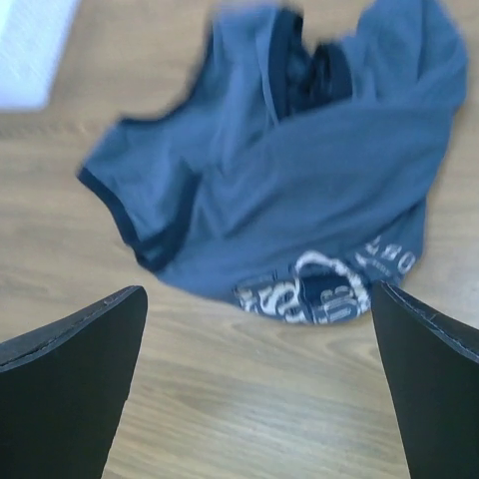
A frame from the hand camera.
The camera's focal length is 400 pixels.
Ignoring sideways offset, the navy cloth at 270,197 is ahead of the fingertips along the gripper's pointing direction by 0.155 m.
With respect to the gripper tips, the lateral displacement of the navy cloth at 270,197 is 0.006 m right.
